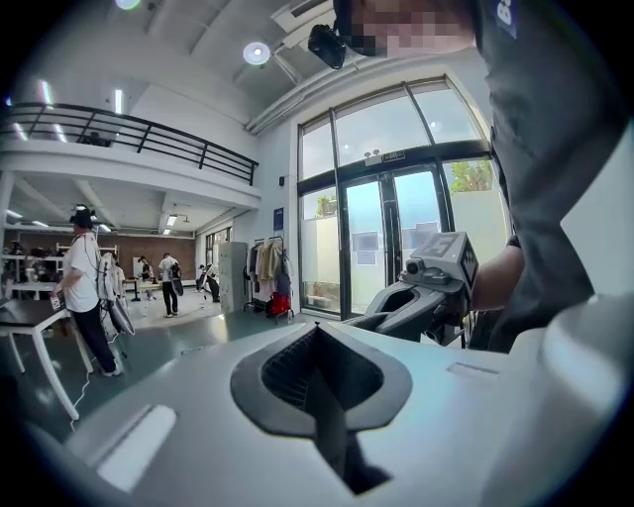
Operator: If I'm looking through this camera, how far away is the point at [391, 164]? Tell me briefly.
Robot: Roughly 1.9m.
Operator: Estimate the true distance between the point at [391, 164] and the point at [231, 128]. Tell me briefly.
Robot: About 3.7m.
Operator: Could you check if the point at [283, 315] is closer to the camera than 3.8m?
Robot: yep
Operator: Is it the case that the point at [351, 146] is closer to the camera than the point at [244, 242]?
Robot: yep
